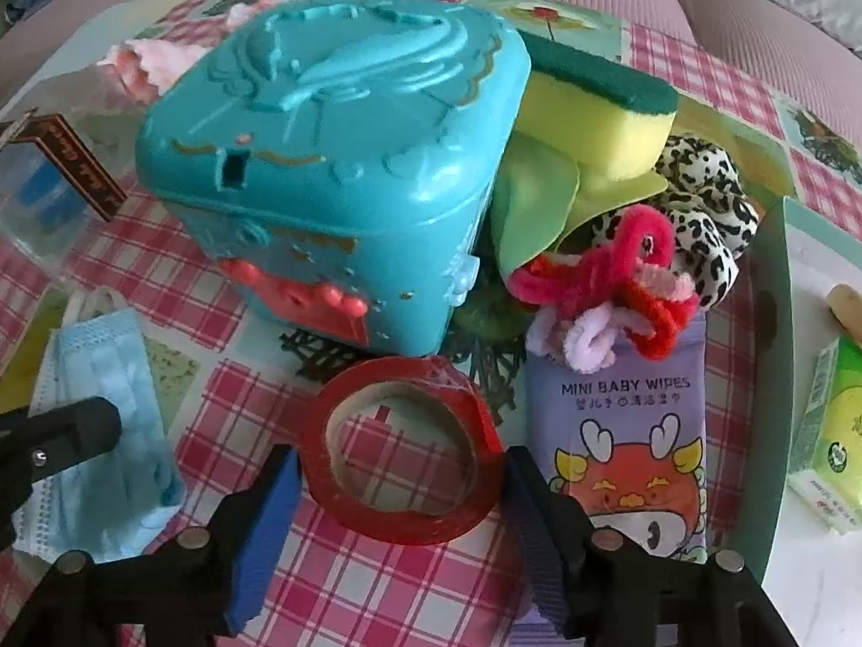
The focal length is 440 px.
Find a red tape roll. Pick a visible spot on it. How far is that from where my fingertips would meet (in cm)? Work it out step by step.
Where the fingertips would meet: at (399, 459), depth: about 12.9 cm
Red tape roll: at (429, 381), depth: about 12.1 cm
Ahead = object depth - fingertip depth = 12.1 - 12.9 = -0.8 cm
Right of the fingertips: about 0.8 cm
Down from the fingertips: about -2.5 cm
Straight-line distance = sqrt(ahead^2 + right^2 + down^2) = sqrt((-0.8)^2 + 0.8^2 + (-2.5)^2) = 2.7 cm
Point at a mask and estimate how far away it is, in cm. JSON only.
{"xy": [112, 503], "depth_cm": 10.9}
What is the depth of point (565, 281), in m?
0.11
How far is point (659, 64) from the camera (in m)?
0.21
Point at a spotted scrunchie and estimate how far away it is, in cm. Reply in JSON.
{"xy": [714, 220], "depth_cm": 11.6}
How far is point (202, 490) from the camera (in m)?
0.13
